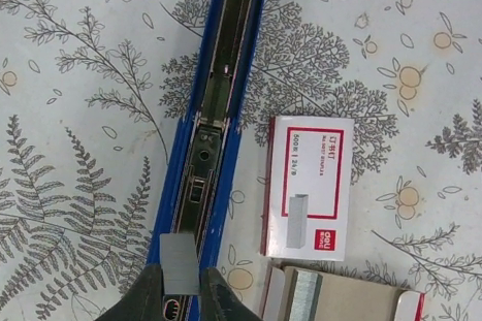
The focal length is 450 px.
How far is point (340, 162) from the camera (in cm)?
21.2
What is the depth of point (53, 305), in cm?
23.1
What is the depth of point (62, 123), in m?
0.227
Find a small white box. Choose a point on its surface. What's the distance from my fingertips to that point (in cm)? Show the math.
Where the fingertips would meet: pixel (182, 277), depth ≈ 14.9 cm
Small white box: pixel (313, 139), depth ≈ 21.1 cm
Ahead = object depth − fingertip depth = 21.1 − 14.9 = 6.2 cm
Right of the fingertips ≈ 6.2 cm
Down from the fingertips ≈ -5.8 cm
Total distance = √(ahead² + right² + down²) = √(6.2² + 6.2² + (-5.8)²) = 10.5 cm
